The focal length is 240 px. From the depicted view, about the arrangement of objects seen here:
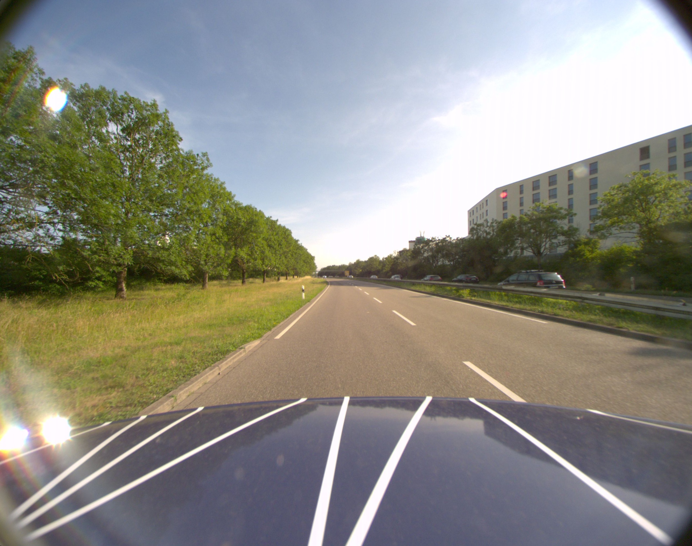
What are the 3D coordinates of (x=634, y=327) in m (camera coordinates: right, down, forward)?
(7.24, 1.30, 6.14)

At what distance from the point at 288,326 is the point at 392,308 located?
5.47m

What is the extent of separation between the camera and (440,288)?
2041 centimetres

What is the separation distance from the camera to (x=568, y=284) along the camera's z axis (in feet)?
43.3

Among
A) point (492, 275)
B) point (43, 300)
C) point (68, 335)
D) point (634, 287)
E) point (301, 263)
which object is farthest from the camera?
point (301, 263)

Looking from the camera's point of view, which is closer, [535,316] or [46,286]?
[535,316]

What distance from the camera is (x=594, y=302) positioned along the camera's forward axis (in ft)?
25.4

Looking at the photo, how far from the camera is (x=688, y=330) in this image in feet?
18.3

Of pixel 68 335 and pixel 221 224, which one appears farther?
pixel 221 224

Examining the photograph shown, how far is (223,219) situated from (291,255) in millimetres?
25782

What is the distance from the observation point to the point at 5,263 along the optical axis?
52.2 ft

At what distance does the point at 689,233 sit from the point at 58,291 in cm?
4464

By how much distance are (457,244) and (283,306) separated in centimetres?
4444

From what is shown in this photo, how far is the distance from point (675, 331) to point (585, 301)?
95.9 inches

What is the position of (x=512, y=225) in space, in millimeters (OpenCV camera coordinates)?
(20468, -6181, 30093)

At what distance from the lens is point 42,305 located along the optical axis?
1322 centimetres

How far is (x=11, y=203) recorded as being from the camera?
811cm

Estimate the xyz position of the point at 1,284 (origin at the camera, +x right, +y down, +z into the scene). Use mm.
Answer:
(-22251, 550, 15635)

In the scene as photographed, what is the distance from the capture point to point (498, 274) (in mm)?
34488

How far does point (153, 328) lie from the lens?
8.31 metres

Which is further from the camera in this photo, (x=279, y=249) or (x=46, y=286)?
(x=279, y=249)

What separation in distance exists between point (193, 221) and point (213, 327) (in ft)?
35.5

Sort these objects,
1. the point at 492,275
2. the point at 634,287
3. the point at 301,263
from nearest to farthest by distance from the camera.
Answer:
the point at 634,287
the point at 492,275
the point at 301,263
